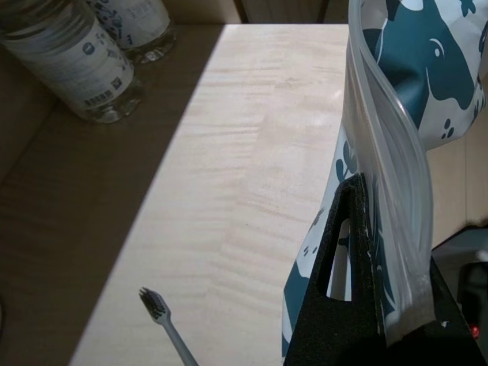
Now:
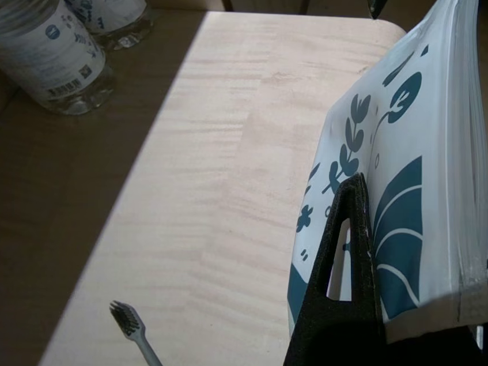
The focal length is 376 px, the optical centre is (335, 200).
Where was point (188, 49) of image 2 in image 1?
[208, 60]
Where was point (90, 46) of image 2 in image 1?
[121, 61]
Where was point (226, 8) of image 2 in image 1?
[242, 21]
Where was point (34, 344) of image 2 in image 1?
[74, 328]
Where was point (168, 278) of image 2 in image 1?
[191, 267]
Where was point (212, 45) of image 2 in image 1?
[230, 55]
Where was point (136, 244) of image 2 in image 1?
[162, 237]
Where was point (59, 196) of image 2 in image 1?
[94, 196]
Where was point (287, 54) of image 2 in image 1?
[299, 61]
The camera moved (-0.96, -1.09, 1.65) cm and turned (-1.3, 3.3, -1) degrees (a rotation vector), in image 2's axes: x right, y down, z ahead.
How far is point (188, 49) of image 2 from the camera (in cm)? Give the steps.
Same point in image 1: (208, 60)
Lens distortion: small
Corrected for the turn = (208, 60) rotated by (1.3, -3.3, 1) degrees = (185, 45)
Disparity in y = 45 − 49 = -4 px, too small to triangulate
Estimated depth ≈ 35.8 cm
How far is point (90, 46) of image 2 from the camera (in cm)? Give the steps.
Same point in image 1: (121, 61)
Lens distortion: small
Corrected for the turn = (121, 61) rotated by (1.3, -3.3, 1) degrees = (92, 42)
Disparity in y = 42 − 46 = -4 px, too small to triangulate
Estimated depth ≈ 30.1 cm
